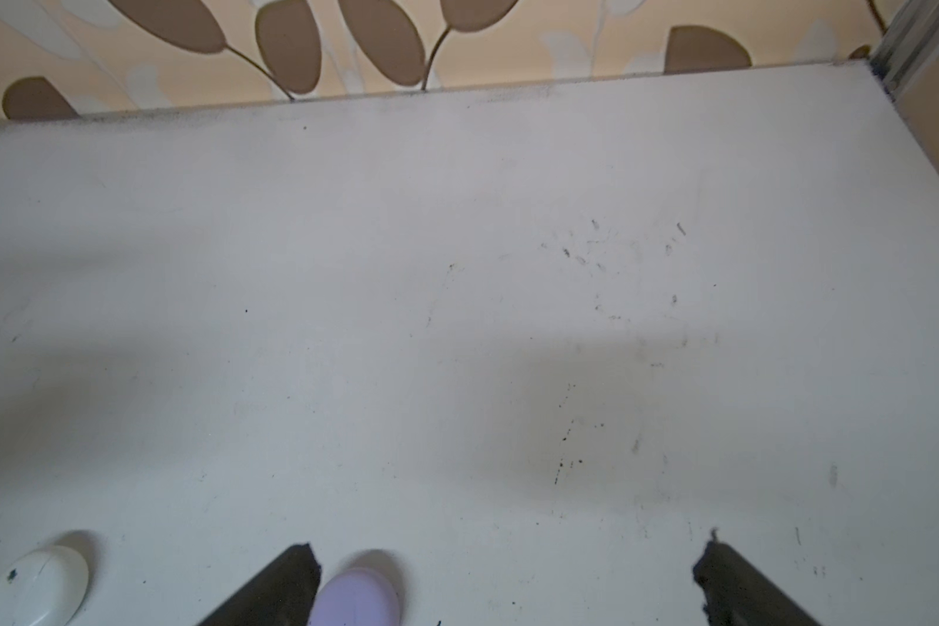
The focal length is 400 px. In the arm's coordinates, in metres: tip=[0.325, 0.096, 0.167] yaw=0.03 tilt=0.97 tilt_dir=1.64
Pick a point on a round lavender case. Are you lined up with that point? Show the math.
Round lavender case: at (354, 618)
Spot straight below the gripper: (519, 572)
Offset right in the image: about -0.091 m
Offset up in the image: about -0.020 m
Image right, in the arm's axes = (cos(yaw), sin(yaw)) = (cos(0.03), sin(0.03)) = (1.000, 0.030)
Image up, in the arm's axes = (-sin(yaw), cos(yaw)) = (-0.030, 1.000)
Move = offset right * image right + offset up * image up = -0.091 * (1.000, 0.030) + (-0.020) * (-0.030, 1.000) = (-0.090, -0.023) m
Target = tip + move = (0.325, 0.096) + (-0.090, -0.023) = (0.235, 0.073) m
Distance to move = sqrt((-0.090)^2 + (-0.023)^2) = 0.093 m
Lined up (within 0.02 m)? 0.093 >= 0.02, so no
